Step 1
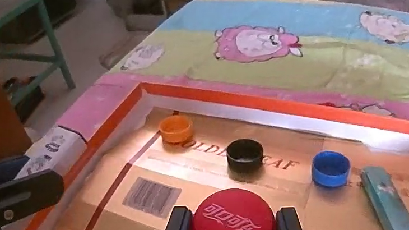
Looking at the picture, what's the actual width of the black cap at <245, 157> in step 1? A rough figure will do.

1 inch

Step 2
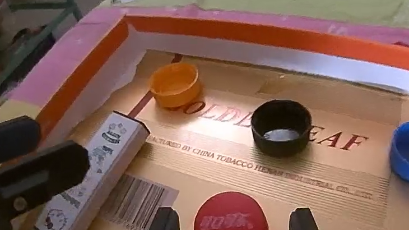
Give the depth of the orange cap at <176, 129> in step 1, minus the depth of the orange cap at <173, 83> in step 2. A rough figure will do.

4 inches

